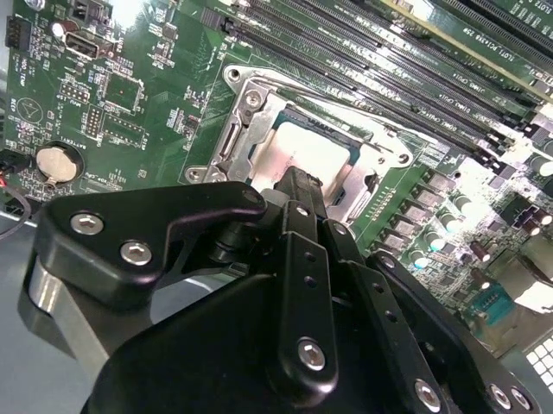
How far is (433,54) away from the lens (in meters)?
0.152

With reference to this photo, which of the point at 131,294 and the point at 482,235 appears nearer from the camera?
the point at 131,294

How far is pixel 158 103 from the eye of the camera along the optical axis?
16.6 centimetres

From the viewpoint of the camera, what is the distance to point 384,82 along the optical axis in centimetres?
15.8

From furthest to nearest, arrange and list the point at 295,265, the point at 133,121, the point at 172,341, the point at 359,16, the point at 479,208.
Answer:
the point at 479,208
the point at 133,121
the point at 359,16
the point at 295,265
the point at 172,341

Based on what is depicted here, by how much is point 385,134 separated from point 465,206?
0.061 m

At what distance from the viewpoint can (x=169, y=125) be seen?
0.562 ft

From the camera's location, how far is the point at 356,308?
90mm

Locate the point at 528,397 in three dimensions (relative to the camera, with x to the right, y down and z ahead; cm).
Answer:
(6.3, 4.8, 8.4)

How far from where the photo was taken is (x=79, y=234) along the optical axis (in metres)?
0.066

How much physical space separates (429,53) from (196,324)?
0.495ft

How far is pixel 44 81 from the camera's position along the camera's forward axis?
16.1 centimetres

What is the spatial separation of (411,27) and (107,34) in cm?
13.4

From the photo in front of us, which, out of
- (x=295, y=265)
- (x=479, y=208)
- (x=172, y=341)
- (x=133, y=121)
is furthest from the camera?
(x=479, y=208)

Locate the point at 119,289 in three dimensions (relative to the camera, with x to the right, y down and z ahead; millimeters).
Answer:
(-29, 16, 64)

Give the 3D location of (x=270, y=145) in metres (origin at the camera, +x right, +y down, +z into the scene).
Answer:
(-0.002, -0.029, 0.168)

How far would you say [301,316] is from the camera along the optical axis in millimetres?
70

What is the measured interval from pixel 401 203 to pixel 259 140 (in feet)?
0.287

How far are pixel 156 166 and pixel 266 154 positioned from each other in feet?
0.198

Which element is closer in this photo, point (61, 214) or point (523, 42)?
point (61, 214)

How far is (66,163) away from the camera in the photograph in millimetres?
176

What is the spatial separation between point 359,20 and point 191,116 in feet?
0.289

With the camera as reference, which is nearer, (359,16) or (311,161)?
(359,16)
